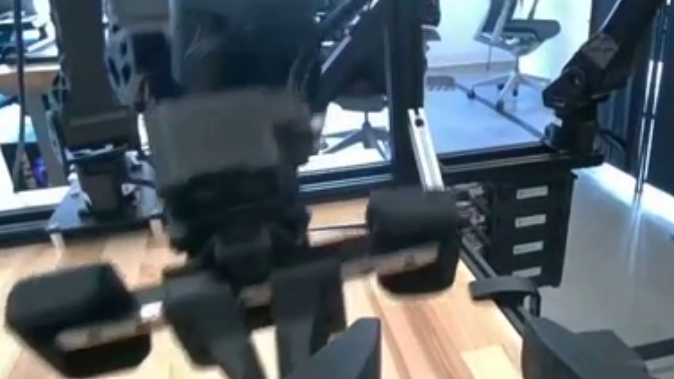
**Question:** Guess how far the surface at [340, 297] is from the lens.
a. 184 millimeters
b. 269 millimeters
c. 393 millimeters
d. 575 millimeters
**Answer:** b

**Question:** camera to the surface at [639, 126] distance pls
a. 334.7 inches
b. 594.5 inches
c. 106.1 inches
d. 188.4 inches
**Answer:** c

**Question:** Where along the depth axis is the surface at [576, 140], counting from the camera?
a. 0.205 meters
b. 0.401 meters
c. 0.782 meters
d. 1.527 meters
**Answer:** c

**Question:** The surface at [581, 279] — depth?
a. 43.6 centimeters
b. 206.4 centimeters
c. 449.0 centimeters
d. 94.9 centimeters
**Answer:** b

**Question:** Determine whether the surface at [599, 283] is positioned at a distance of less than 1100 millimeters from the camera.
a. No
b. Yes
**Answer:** a

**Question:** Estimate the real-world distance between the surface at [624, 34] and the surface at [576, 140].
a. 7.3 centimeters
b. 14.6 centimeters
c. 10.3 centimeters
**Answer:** b

